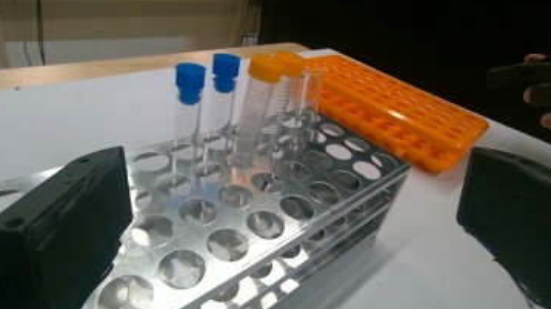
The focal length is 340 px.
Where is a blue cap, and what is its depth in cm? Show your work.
Location: (190, 80)
Opposite edges: (190, 63), (190, 103)
Apparent size = 103 - 63 = 40 px
True size ≈ 2.1 cm
Depth = focal length · true size / apparent size = 340 · 2.1 / 40 = 17.9 cm
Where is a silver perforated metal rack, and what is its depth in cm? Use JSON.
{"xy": [237, 231], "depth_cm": 15.8}
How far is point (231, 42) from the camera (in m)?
2.005
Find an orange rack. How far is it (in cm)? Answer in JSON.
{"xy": [416, 125], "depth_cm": 37.0}
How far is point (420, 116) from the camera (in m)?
0.394
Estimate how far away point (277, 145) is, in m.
0.227
